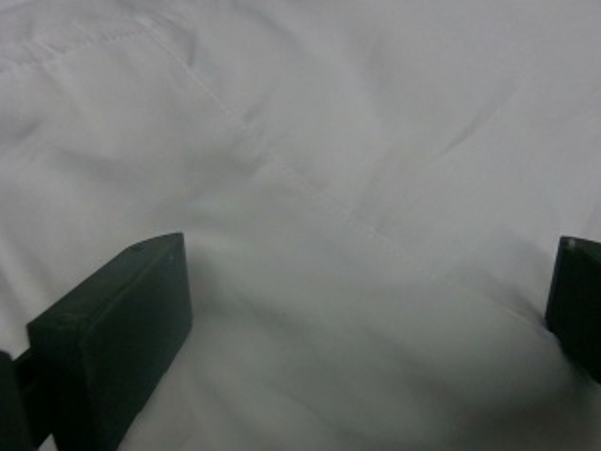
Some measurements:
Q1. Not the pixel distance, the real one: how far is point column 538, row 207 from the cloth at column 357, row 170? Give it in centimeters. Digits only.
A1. 6.0

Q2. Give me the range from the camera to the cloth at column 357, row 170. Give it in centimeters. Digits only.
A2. 12.4

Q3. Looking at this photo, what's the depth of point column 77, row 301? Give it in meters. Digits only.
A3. 0.064

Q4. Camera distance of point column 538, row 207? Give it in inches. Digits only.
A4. 5.0

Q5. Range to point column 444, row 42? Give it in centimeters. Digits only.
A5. 14.3

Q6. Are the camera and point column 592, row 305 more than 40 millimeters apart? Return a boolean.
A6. True

